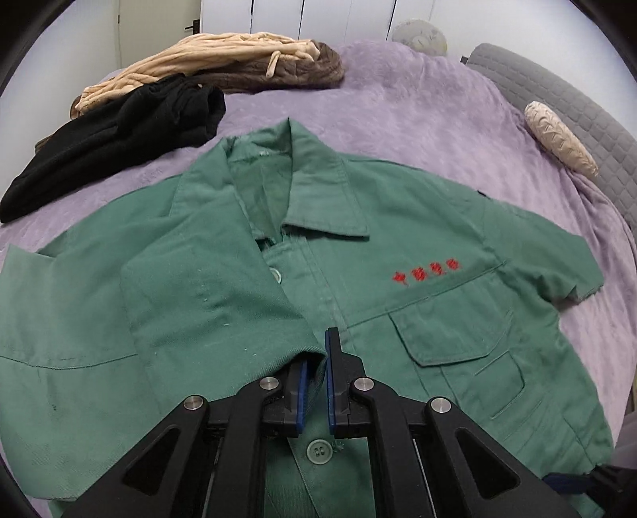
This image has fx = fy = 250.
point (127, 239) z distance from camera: 14.9 cm
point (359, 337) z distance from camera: 14.6 cm
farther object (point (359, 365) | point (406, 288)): Point (406, 288)
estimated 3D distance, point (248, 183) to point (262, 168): 2.8 cm
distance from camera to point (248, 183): 21.8 cm
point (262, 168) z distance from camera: 23.3 cm
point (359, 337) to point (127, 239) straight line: 18.8 cm
